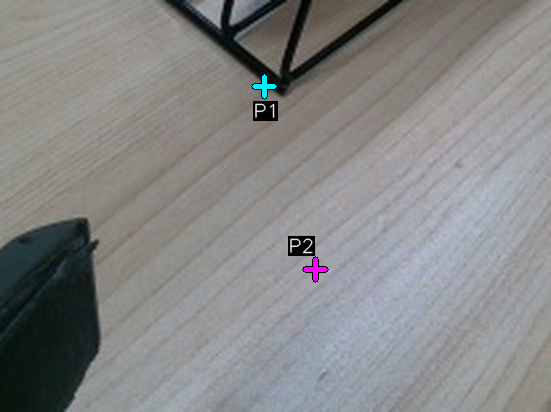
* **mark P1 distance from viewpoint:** 20.6 cm
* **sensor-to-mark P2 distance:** 17.0 cm
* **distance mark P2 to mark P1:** 7.3 cm
